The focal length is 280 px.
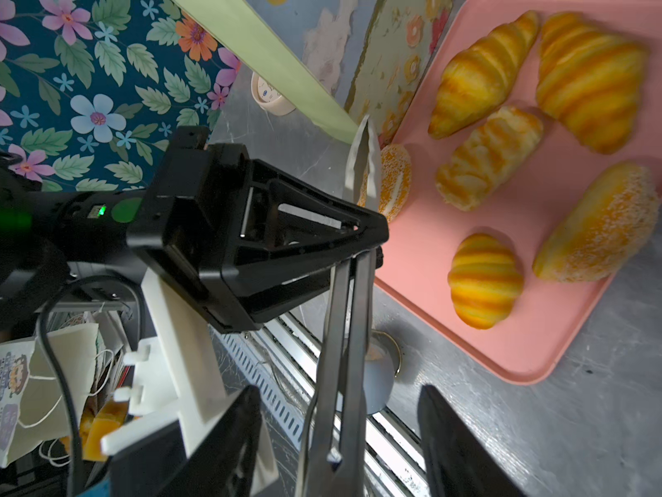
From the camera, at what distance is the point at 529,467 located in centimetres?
27.2

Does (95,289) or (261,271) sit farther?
(95,289)

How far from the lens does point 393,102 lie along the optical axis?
352 millimetres

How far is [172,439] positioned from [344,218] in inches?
4.34

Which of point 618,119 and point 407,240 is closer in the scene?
point 618,119

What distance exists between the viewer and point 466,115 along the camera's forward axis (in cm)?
31.8

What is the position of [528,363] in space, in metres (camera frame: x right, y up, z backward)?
(0.199, -0.108, -0.279)

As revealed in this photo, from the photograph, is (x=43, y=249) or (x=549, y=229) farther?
(x=549, y=229)

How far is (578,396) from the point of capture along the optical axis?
0.258m

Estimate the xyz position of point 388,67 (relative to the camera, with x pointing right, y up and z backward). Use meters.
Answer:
(0.068, 0.197, -0.317)

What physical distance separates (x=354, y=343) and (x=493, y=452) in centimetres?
27.8

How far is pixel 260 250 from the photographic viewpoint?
0.404 feet

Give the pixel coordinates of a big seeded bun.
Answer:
[600,224]

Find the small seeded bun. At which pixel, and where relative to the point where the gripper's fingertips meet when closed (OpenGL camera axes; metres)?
[393,181], offset (0.077, 0.125, -0.242)

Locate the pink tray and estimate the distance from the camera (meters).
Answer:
[544,340], 0.274 meters

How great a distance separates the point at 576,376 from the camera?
0.261 meters

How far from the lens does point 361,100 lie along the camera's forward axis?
31.0 centimetres

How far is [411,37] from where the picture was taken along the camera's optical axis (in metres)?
0.321

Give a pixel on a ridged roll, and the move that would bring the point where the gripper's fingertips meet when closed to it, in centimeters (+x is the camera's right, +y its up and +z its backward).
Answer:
[484,280], offset (14.7, 1.9, -17.1)

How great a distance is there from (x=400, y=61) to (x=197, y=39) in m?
0.537

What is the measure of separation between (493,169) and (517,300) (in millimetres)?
130
